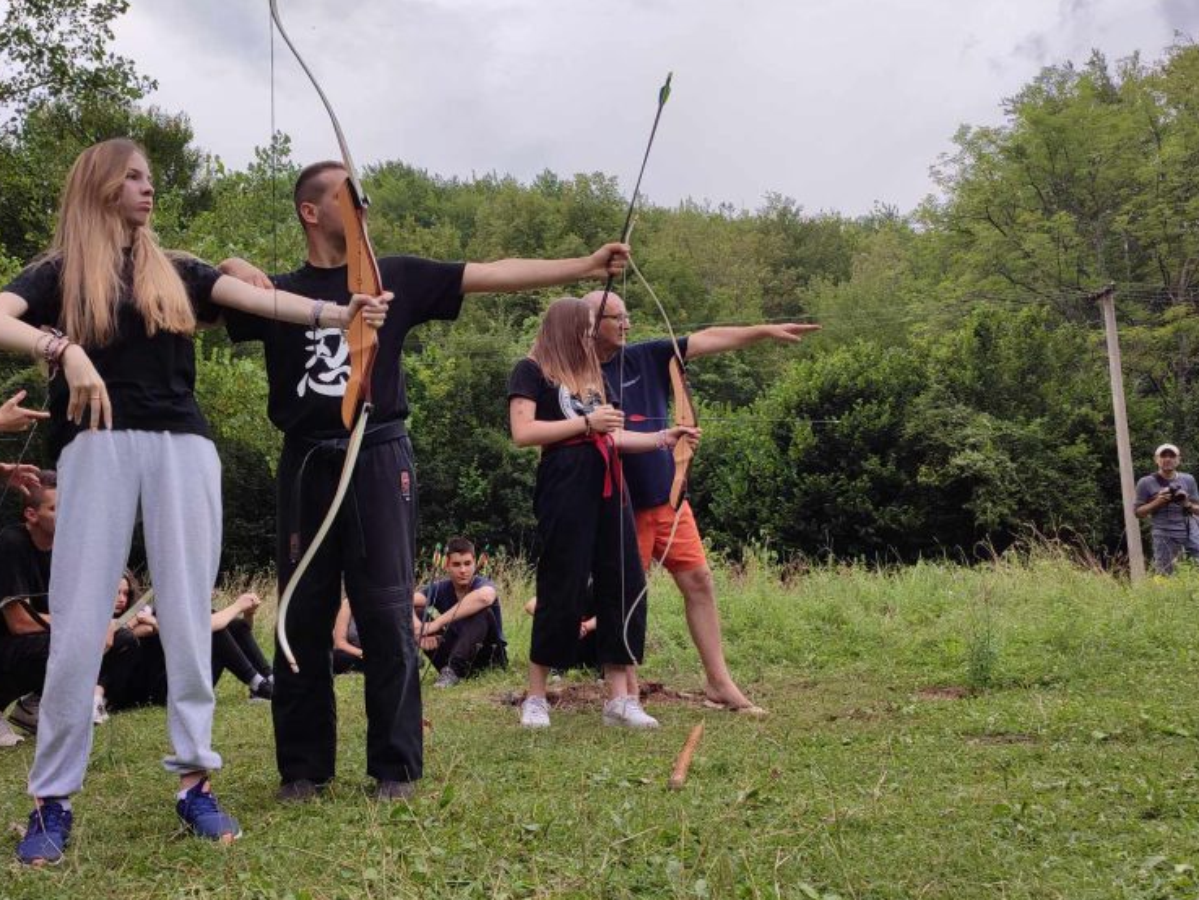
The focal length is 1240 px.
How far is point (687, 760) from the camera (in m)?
4.389
